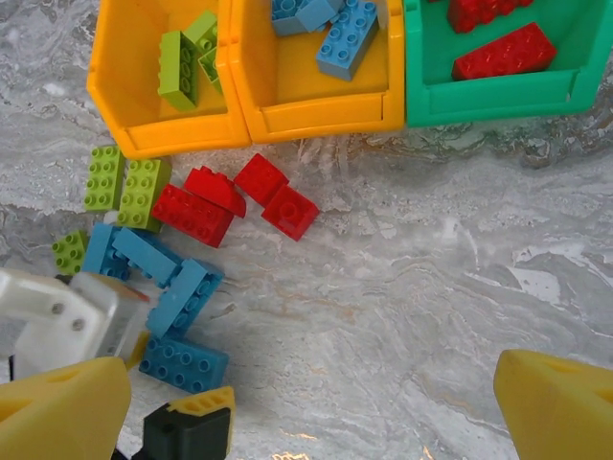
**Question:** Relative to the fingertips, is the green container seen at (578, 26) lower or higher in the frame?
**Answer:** Higher

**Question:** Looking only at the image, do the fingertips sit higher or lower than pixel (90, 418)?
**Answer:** Higher

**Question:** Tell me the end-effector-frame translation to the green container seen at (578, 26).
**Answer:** Right 177 millimetres, up 89 millimetres, forward 207 millimetres

